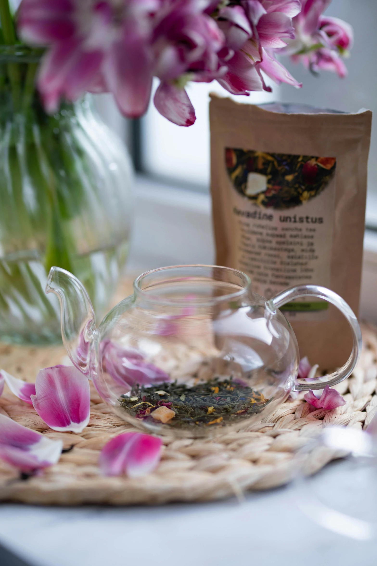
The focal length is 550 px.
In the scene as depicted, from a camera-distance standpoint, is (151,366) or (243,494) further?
(151,366)

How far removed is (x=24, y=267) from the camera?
0.51m

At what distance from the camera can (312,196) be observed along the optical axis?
18.4 inches

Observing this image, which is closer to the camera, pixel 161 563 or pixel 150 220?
pixel 161 563

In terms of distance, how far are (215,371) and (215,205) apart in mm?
158

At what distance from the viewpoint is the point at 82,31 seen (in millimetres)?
270

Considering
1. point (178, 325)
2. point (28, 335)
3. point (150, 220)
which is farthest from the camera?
point (150, 220)

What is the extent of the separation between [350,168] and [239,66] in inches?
5.9

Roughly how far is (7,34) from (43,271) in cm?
21

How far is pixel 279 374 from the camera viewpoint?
41 cm

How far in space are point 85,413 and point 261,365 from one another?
0.14 meters

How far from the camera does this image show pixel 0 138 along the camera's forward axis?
19.8 inches

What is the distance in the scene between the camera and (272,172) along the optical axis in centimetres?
47

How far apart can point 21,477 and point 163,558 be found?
0.35 ft

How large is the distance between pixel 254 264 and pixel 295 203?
2.6 inches

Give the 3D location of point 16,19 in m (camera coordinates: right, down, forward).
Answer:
(-0.14, -0.22, 0.46)

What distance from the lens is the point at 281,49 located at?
49 centimetres

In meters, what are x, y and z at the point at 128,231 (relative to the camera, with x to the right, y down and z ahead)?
(-0.06, -0.05, 0.58)

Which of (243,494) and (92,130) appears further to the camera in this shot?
(92,130)

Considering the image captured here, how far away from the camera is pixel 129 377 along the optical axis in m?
0.43

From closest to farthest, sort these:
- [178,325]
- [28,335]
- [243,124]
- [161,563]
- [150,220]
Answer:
1. [161,563]
2. [178,325]
3. [243,124]
4. [28,335]
5. [150,220]

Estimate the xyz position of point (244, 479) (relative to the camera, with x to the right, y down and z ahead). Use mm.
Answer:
(35, 122, 342)

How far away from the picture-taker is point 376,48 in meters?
0.62
